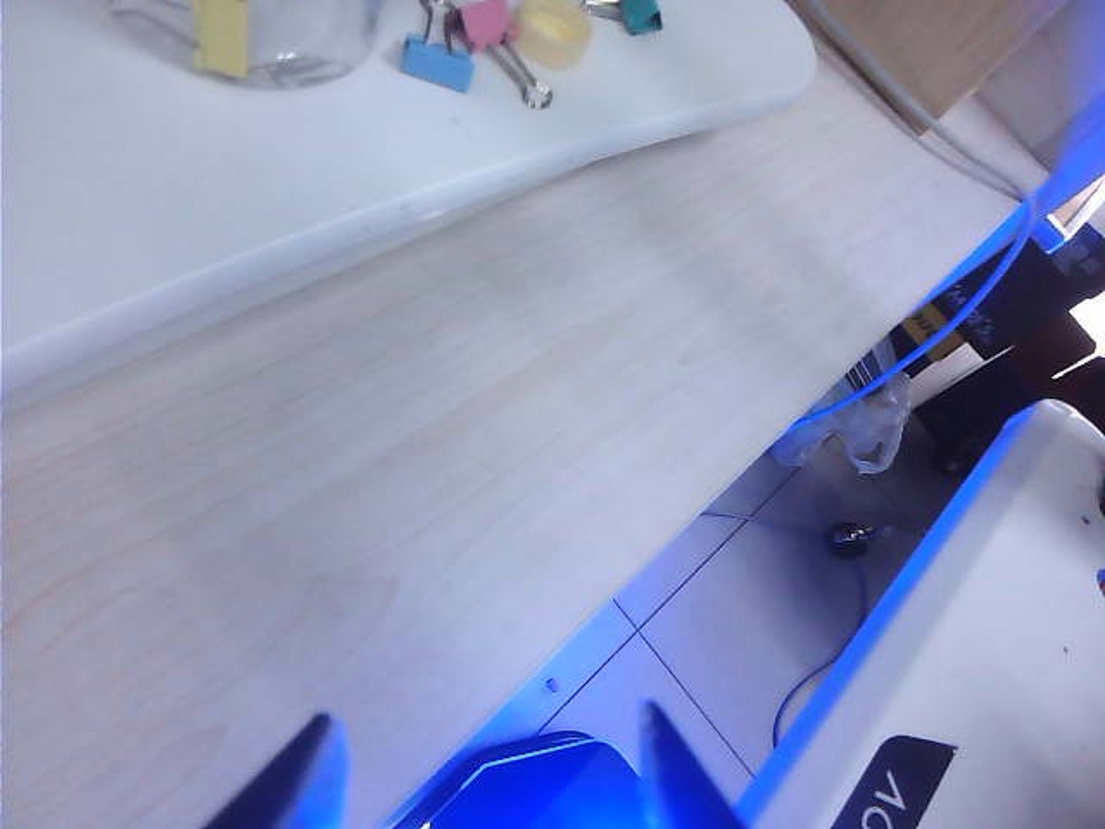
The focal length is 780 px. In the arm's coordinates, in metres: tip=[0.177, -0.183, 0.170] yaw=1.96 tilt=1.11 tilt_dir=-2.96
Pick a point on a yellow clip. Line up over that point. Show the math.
Yellow clip: at (216, 59)
Spot straight below the gripper: below the picture
Error right in the picture ≈ -0.079 m
Error up in the picture ≈ 0.214 m
Picture right, in the arm's axes = (cos(yaw), sin(yaw)) = (cos(1.96), sin(1.96)) = (-0.379, 0.925)
Picture up, in the arm's axes = (-sin(yaw), cos(yaw)) = (-0.925, -0.379)
Move = error right * picture right + error up * picture up = -0.079 * (-0.379, 0.925) + 0.214 * (-0.925, -0.379) = (-0.168, -0.154) m
Target = tip + move = (0.177, -0.183) + (-0.168, -0.154) = (0.009, -0.337) m
Length of the move = sqrt((-0.168)^2 + (-0.154)^2) = 0.228 m
Lined up already (within 0.02 m)? 0.228 >= 0.02, so no
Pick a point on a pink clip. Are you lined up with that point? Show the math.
Pink clip: at (480, 30)
Spot straight below the gripper: below the picture
Error right in the picture ≈ 0.004 m
Error up in the picture ≈ 0.279 m
Picture right, in the arm's axes = (cos(yaw), sin(yaw)) = (cos(1.96), sin(1.96)) = (-0.379, 0.925)
Picture up, in the arm's axes = (-sin(yaw), cos(yaw)) = (-0.925, -0.379)
Move = error right * picture right + error up * picture up = 0.004 * (-0.379, 0.925) + 0.279 * (-0.925, -0.379) = (-0.260, -0.102) m
Target = tip + move = (0.177, -0.183) + (-0.260, -0.102) = (-0.083, -0.285) m
Length of the move = sqrt((-0.260)^2 + (-0.102)^2) = 0.279 m
Lined up (within 0.02 m)? 0.279 >= 0.02, so no
